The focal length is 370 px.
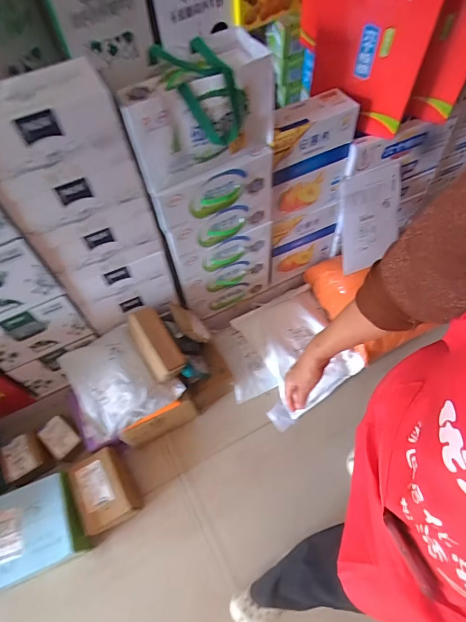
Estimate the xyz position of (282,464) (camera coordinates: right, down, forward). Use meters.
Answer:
(0.169, 0.523, 1.266)

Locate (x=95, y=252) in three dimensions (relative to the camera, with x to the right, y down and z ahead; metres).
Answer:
(-0.345, -0.146, 0.930)

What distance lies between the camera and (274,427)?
1308 millimetres

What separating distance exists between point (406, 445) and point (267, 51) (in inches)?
31.40

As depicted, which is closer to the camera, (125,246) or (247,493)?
(125,246)

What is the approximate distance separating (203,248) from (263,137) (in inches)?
13.42

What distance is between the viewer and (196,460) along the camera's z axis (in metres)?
1.255

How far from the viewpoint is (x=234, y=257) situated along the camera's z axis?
46.70 inches

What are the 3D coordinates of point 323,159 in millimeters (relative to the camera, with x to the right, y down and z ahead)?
(266, -446, 1091)

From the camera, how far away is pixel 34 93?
65.9 cm

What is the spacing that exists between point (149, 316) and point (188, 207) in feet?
1.172

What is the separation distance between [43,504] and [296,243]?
45.09 inches

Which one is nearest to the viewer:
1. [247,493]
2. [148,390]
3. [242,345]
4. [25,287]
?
[25,287]

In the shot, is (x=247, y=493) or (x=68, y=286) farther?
(x=247, y=493)

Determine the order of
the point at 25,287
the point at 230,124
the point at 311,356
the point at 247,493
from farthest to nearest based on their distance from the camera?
the point at 247,493 → the point at 25,287 → the point at 230,124 → the point at 311,356

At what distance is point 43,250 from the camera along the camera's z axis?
85.5 cm

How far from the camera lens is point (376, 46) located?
966 millimetres

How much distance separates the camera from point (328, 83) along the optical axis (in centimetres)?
131.6

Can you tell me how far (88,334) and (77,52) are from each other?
2.861ft

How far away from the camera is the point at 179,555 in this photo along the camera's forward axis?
1105mm

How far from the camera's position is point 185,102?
73.2 cm

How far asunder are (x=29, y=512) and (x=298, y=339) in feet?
3.265

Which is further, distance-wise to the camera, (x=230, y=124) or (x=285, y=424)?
(x=285, y=424)
